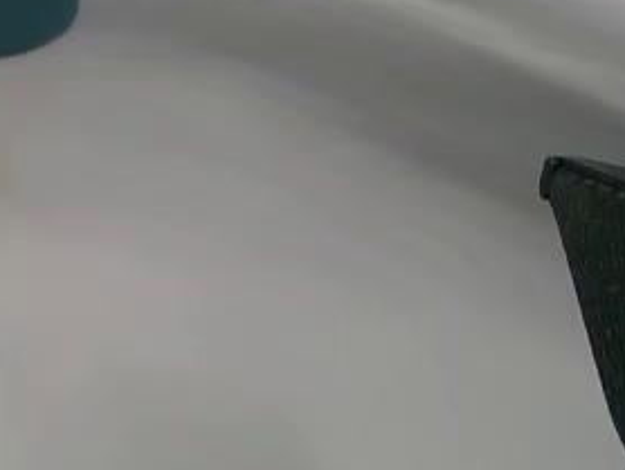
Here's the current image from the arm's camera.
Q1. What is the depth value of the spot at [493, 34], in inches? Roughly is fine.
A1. 15 inches.

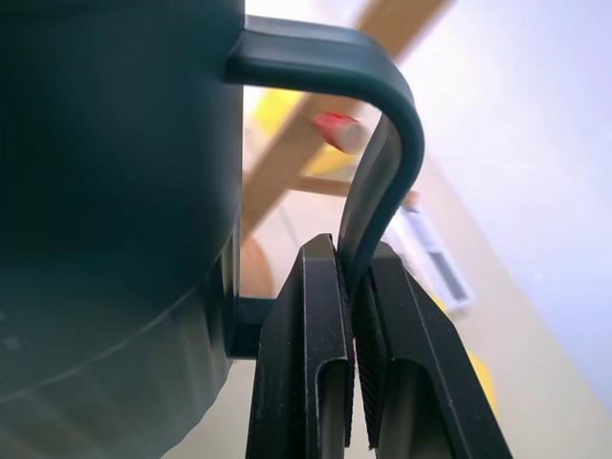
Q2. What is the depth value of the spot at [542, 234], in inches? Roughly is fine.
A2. 21 inches.

